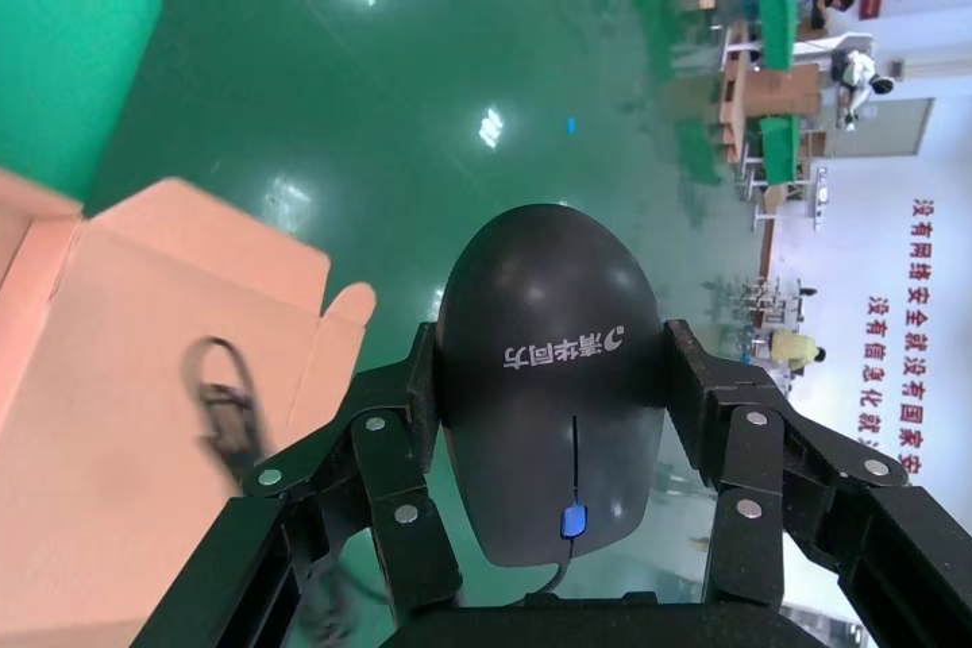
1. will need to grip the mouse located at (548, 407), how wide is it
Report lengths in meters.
0.056
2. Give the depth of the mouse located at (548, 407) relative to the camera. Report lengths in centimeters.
13.4
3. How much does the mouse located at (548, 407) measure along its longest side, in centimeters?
9.0
